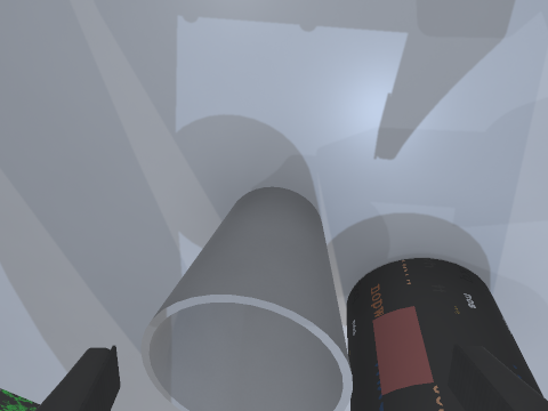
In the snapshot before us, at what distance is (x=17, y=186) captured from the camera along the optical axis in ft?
0.71

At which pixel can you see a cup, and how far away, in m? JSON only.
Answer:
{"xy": [250, 339], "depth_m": 0.179}

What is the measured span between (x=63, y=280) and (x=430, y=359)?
0.733ft

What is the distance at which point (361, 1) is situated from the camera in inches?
6.01

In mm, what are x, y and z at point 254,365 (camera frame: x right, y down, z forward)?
(-9, 70, 169)

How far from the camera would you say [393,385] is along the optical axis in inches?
5.88

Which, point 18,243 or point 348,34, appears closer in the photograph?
point 348,34

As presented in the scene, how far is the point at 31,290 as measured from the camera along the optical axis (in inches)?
10.25

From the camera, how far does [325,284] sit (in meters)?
0.14

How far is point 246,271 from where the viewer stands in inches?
4.94

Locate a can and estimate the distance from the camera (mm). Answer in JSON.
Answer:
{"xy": [420, 333], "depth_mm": 162}

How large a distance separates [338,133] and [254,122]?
3.9 centimetres

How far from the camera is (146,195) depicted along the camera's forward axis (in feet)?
0.69

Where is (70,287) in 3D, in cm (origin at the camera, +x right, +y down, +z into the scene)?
(-13.8, 5.5, 25.3)

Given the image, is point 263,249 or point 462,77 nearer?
point 263,249

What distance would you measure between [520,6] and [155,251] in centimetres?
20.4

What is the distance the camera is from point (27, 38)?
0.17m

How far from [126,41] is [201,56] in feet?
0.12
